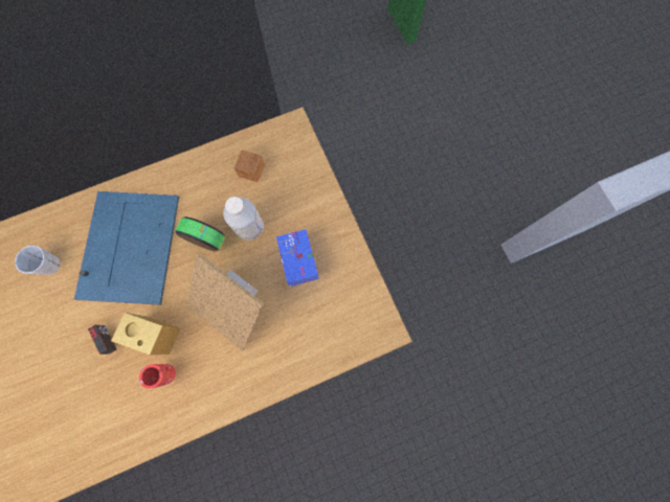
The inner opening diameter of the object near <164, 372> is 1.2 inches.
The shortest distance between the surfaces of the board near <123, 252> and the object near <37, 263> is 1.7 inches.
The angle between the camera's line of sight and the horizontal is 76°.
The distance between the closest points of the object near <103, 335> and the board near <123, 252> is 1.7 inches.
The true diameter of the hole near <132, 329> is 1.0 inches.
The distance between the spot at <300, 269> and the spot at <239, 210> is 5.9 inches.
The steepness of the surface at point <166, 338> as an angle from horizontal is 90°.
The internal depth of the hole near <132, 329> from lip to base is 0.4 inches.
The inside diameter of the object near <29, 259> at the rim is 1.9 inches.
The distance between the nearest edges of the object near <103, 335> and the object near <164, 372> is 3.3 inches.
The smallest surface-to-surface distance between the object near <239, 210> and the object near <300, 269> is 1.6 inches.
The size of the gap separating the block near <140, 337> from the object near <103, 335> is 1.3 inches.
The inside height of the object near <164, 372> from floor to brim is 2.1 inches.
